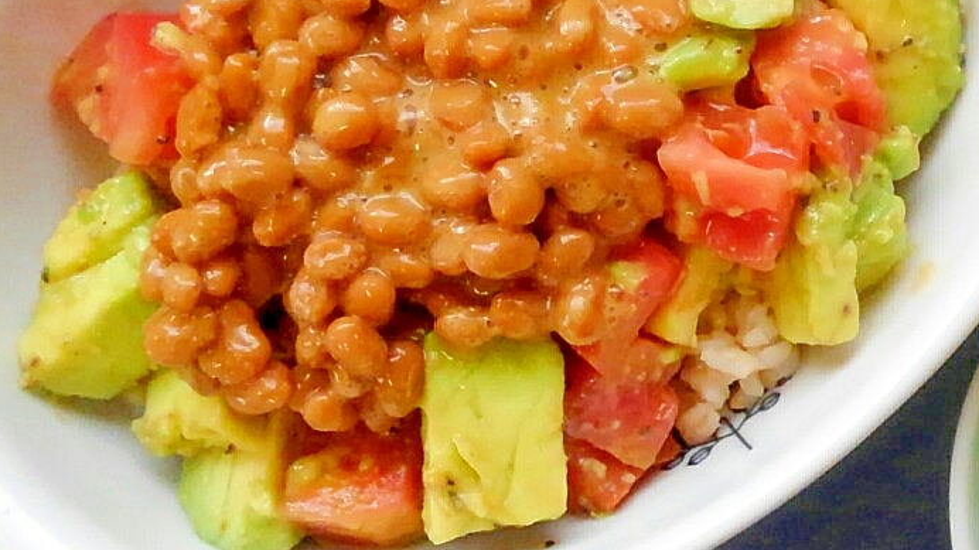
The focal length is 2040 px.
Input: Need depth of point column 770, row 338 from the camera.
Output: 30.7 cm, roughly.
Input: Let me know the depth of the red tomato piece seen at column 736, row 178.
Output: It's 28.9 cm away.
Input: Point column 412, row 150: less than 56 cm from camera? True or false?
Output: True
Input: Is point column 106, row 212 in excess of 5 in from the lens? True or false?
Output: True
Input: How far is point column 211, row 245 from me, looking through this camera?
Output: It's about 30.2 cm away.
